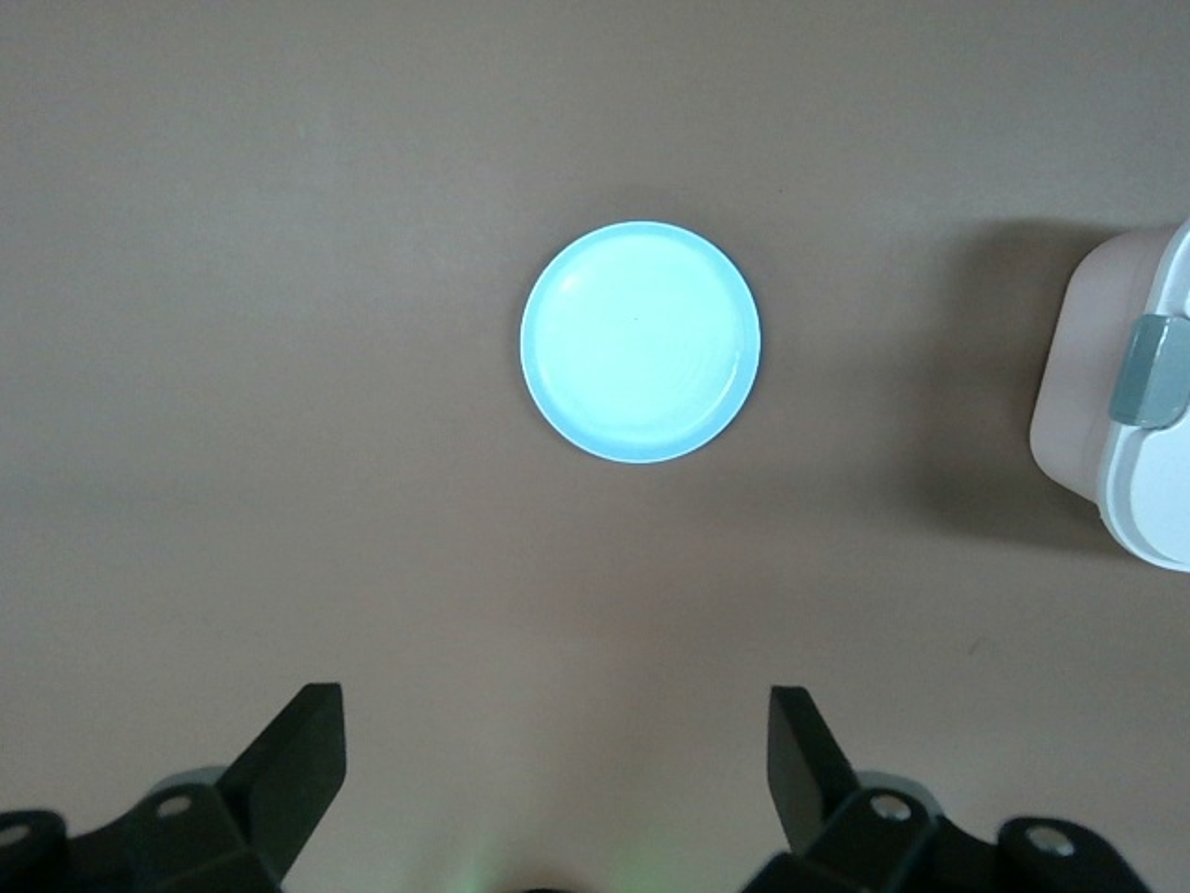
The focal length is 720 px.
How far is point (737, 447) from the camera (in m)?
0.593
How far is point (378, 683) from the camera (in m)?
0.650
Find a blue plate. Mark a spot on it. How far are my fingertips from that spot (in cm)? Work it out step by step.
Where the fingertips would meet: pixel (555, 727), depth ≈ 16.4 cm
Blue plate: pixel (638, 326), depth ≈ 56.8 cm
Forward = object depth - fingertip depth = 56.8 - 16.4 = 40.4 cm
Right of the fingertips ≈ 4.0 cm
Down from the fingertips ≈ -16.3 cm
Total distance = √(forward² + right² + down²) = √(40.4² + 4.0² + (-16.3)²) = 43.7 cm
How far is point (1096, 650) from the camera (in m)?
0.623
